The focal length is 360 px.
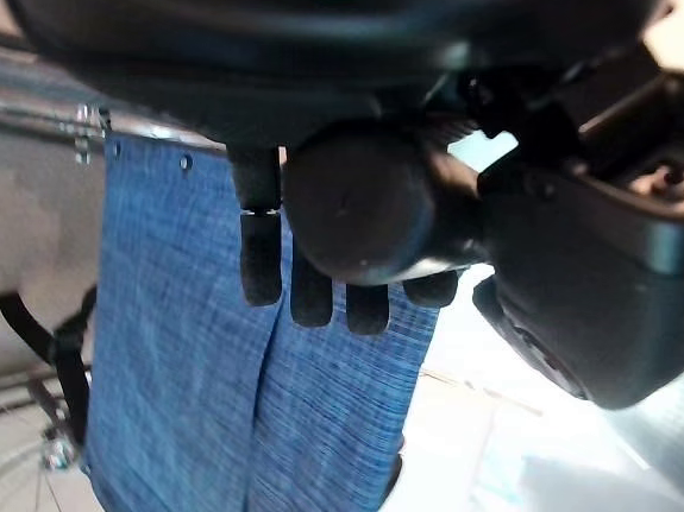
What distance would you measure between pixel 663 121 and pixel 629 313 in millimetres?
27

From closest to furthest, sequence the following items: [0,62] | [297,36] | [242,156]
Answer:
[297,36], [242,156], [0,62]

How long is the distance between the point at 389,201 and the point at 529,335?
4.1 centimetres

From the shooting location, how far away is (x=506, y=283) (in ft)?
0.232

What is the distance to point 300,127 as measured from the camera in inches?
2.62

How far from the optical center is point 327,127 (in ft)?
0.221

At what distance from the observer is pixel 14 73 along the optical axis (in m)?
0.206

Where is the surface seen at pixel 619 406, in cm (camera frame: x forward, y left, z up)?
(6.1, -4.8, -2.6)

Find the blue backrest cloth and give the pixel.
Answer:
(224,385)

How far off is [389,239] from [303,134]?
26 millimetres

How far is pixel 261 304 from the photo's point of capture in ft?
0.463

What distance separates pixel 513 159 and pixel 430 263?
0.074 ft

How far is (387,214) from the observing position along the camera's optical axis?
64 mm

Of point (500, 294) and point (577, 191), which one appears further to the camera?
point (500, 294)

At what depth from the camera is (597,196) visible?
48 millimetres

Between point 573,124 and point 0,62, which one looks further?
point 0,62

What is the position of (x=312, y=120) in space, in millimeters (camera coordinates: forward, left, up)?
(64, 5, 24)

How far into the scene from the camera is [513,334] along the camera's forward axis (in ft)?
0.259
